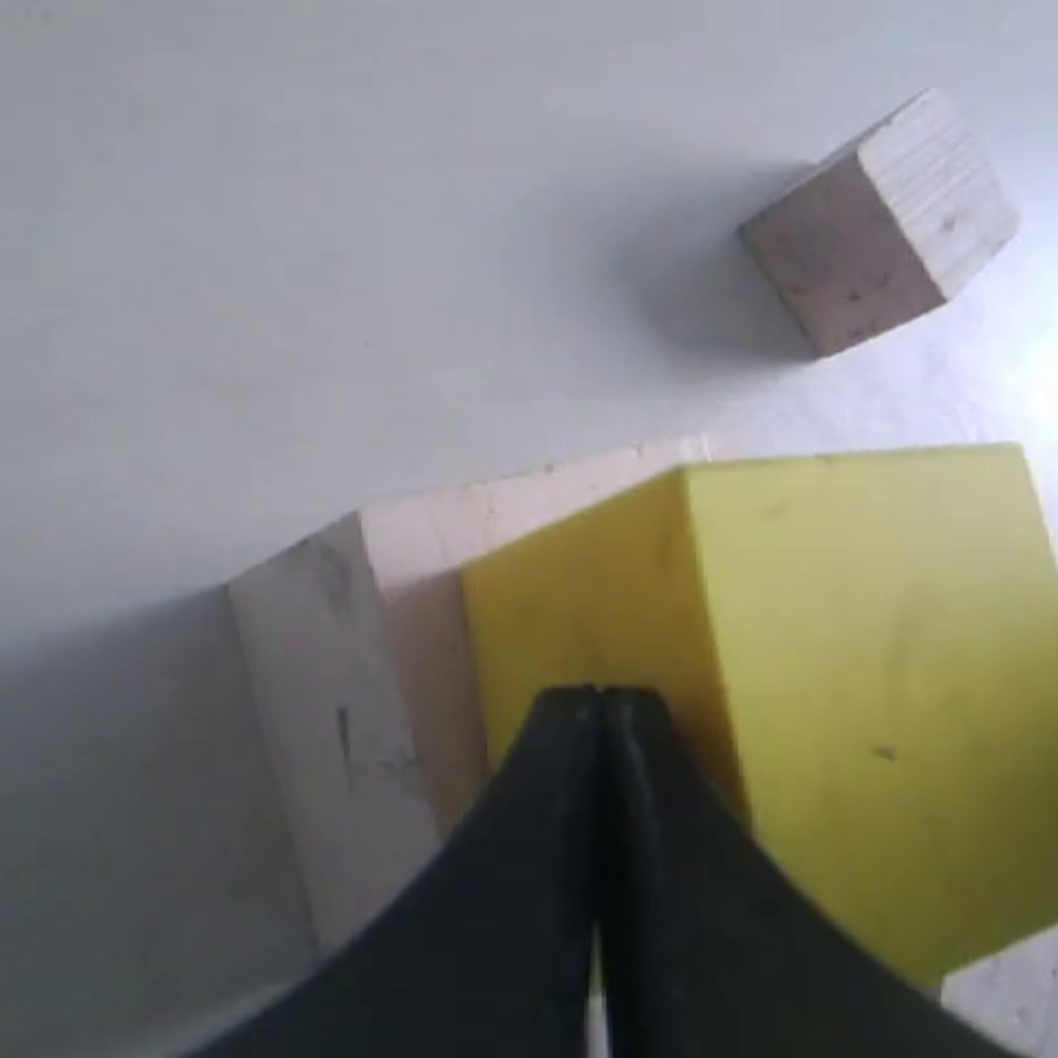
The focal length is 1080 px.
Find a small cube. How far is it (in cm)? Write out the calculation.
Position in the image: (902, 214)
Opposite edges: (785, 298), (985, 162)
Size in pixels = sqrt((985 - 785)^2 + (298 - 162)^2) = 242 px
Physical size: about 6.8 cm
Distance from the camera = focal length * physical size / size in pixels = 1080 * 6.8 / 242 = 30.3 cm
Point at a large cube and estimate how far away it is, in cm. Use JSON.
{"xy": [849, 627], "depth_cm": 12.1}
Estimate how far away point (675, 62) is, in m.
0.327
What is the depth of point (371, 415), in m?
0.250
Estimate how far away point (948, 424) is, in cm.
36.0
